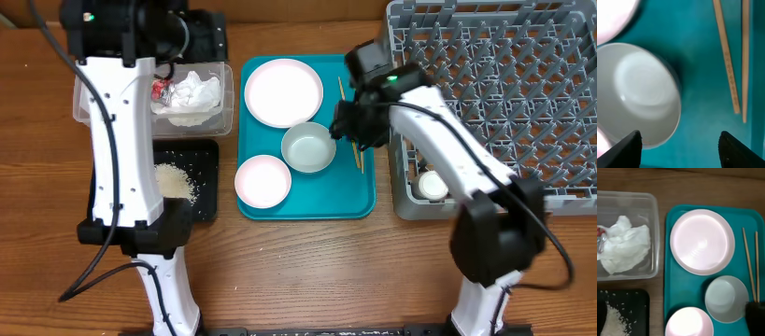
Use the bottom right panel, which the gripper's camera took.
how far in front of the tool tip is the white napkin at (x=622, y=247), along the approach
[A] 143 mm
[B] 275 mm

[B]

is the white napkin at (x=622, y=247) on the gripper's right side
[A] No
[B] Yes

[A]

